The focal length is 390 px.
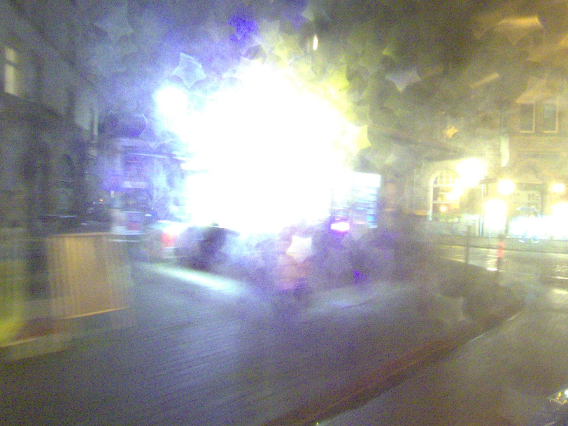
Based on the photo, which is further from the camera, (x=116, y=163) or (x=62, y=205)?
(x=62, y=205)

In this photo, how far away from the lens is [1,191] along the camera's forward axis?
536 inches

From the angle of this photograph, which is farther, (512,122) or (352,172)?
(512,122)

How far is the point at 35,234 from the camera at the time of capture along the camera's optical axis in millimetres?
14549

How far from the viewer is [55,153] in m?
18.8

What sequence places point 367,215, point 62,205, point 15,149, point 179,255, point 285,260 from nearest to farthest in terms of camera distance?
point 285,260, point 179,255, point 367,215, point 15,149, point 62,205

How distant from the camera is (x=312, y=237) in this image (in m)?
6.29

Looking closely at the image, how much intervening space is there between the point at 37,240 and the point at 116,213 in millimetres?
2744

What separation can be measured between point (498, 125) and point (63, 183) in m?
24.7

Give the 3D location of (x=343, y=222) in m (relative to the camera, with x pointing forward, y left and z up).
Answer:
(7.77, -1.16, -0.18)

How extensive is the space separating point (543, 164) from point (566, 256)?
9767 millimetres

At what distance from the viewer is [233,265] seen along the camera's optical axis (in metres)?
8.19

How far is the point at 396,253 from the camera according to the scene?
30.2ft

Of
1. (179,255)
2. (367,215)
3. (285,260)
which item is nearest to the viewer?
(285,260)

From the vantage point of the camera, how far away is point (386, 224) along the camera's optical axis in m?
8.69

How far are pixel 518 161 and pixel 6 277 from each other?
76.7 ft

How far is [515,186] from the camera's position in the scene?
21797mm

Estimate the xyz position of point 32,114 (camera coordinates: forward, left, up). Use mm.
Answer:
(15343, 10585, 4002)

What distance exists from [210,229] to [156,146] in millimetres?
2179

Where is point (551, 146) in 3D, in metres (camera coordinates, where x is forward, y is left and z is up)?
(20.87, -13.49, 3.28)

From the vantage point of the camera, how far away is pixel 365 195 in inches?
341

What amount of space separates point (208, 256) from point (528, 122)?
800 inches

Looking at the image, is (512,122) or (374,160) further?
(512,122)
